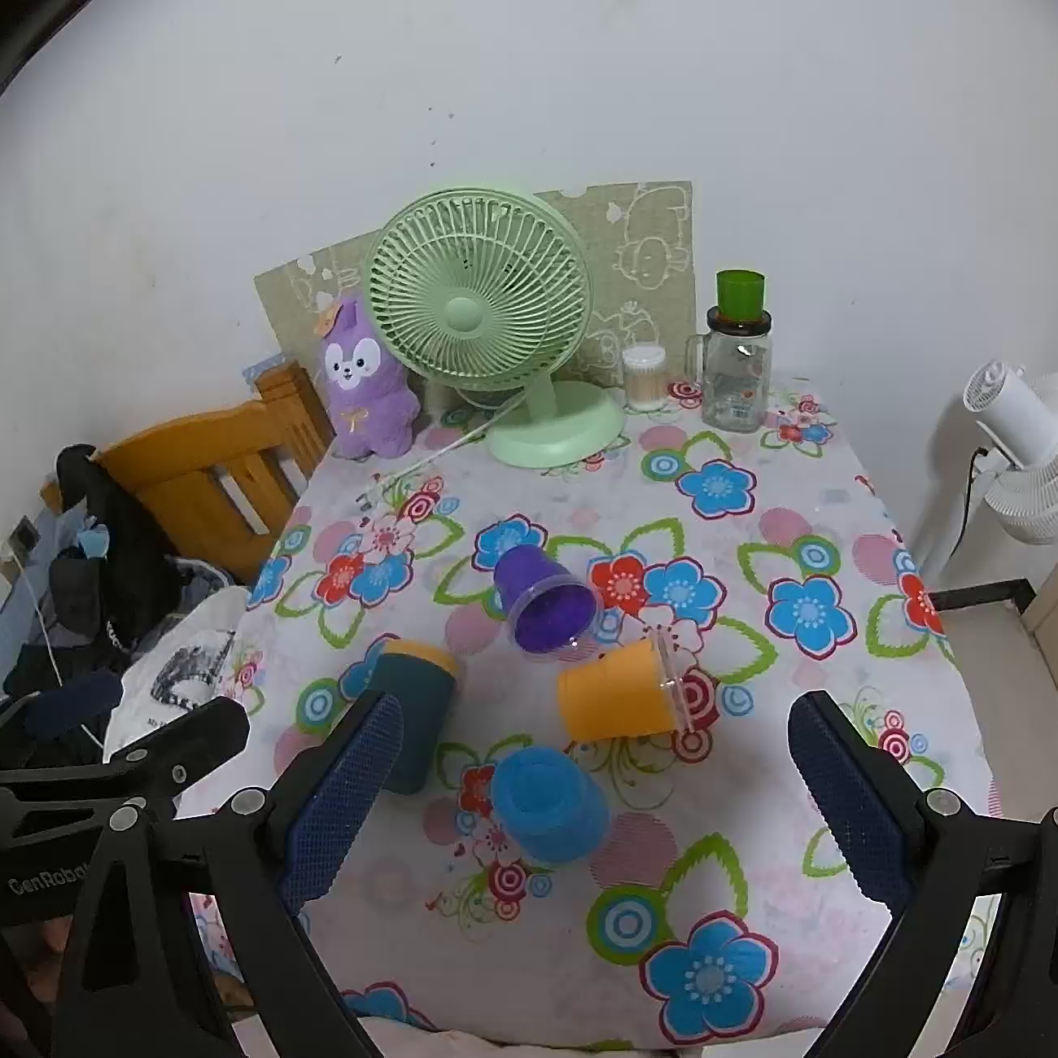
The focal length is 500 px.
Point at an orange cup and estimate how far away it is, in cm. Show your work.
Pixel: (627, 692)
Edge pixels: (610, 651), (630, 736)
Apparent size = sqrt((630 - 610)^2 + (736 - 651)^2) = 87 px
Physical size ≈ 5.9 cm
Distance from the camera = focal length * physical size / apparent size = 500 * 5.9 / 87 = 33.9 cm
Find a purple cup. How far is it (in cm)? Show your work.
Pixel: (550, 608)
Edge pixels: (494, 567), (578, 636)
Apparent size = sqrt((578 - 494)^2 + (636 - 567)^2) = 109 px
Physical size ≈ 9.0 cm
Distance from the camera = focal length * physical size / apparent size = 500 * 9.0 / 109 = 41.3 cm
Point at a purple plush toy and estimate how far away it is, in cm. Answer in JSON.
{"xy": [374, 409], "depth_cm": 58.4}
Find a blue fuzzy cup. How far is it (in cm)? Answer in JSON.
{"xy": [550, 806], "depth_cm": 25.0}
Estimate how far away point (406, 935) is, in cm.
25.8
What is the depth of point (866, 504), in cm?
47.5
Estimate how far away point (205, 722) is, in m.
0.111
